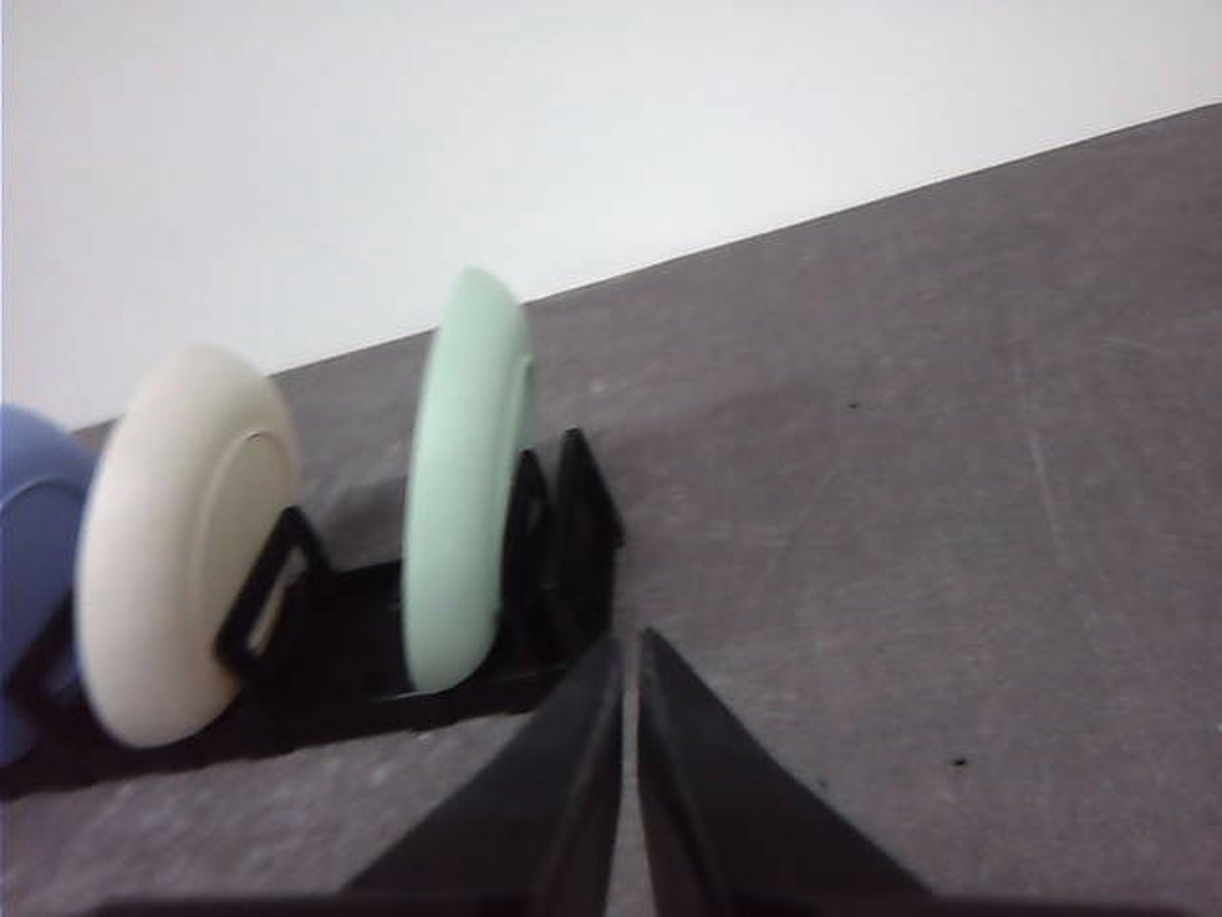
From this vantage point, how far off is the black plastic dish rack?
46.8 centimeters
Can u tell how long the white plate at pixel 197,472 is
17.9 centimeters
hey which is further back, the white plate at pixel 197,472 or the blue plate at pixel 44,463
the blue plate
